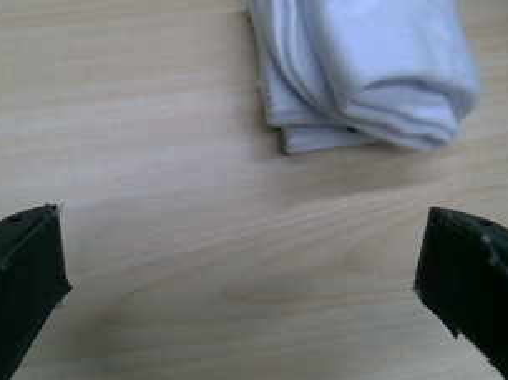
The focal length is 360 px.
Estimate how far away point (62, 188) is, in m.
0.13
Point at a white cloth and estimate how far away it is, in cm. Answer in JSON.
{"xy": [369, 78], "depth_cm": 10.4}
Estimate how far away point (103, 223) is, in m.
0.12
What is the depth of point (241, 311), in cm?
11.9
